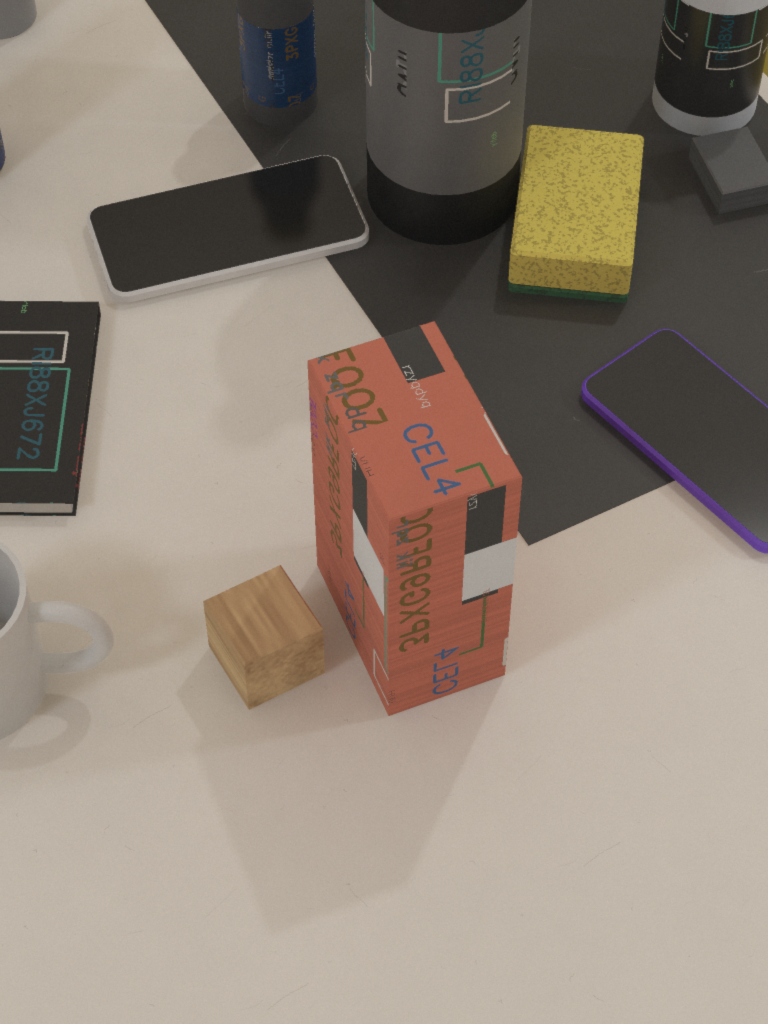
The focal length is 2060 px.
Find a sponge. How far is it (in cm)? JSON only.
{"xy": [576, 214], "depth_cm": 114.2}
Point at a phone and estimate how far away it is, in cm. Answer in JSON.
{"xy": [226, 228], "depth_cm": 117.0}
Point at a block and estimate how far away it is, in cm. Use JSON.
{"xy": [731, 169], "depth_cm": 118.4}
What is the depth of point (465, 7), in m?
1.035
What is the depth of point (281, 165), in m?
1.200
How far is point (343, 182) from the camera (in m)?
1.192
